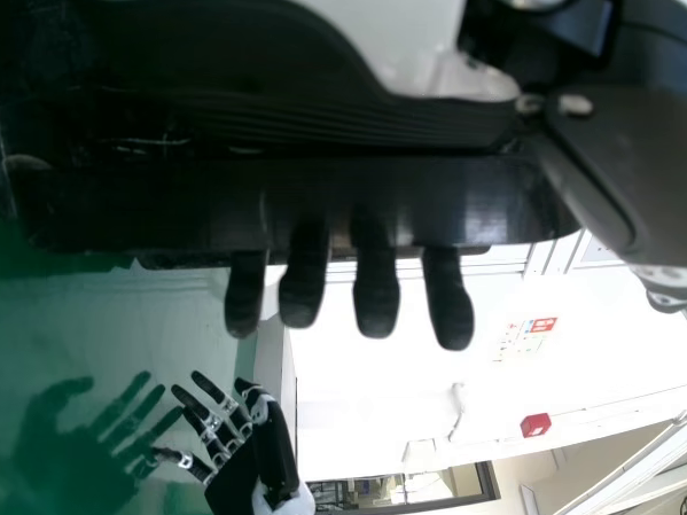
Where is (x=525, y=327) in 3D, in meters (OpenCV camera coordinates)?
(0.468, 0.182, 1.093)

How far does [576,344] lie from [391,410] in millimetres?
565

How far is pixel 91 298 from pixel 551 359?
1.247 meters

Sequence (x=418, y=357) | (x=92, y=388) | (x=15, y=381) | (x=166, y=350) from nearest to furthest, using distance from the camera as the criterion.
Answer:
(x=15, y=381) < (x=92, y=388) < (x=166, y=350) < (x=418, y=357)

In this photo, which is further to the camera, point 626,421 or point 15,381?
point 626,421

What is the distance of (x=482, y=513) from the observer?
2.665 metres

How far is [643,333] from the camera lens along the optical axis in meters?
1.148

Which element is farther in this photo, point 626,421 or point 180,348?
point 626,421

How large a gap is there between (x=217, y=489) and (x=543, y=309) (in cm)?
93.6

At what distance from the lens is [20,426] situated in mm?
166

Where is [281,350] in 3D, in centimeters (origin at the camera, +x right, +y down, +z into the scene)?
(-10.9, 16.4, 78.1)

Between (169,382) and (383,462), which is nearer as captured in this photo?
(169,382)

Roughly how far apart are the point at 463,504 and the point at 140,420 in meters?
3.017

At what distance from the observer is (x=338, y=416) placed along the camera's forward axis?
1.255 metres

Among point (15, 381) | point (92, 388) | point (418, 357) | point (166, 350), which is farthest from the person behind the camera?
point (418, 357)

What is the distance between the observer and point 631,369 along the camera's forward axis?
1.277 m

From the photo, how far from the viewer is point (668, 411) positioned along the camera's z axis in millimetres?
1481

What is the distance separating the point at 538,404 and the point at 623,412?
41.2 cm

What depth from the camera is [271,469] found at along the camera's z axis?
0.306 metres

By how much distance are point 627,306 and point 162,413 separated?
45.52 inches

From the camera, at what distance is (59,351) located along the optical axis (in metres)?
0.206

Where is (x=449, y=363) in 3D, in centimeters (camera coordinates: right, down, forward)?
(28.4, 28.7, 117.8)

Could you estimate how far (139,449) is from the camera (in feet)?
0.972
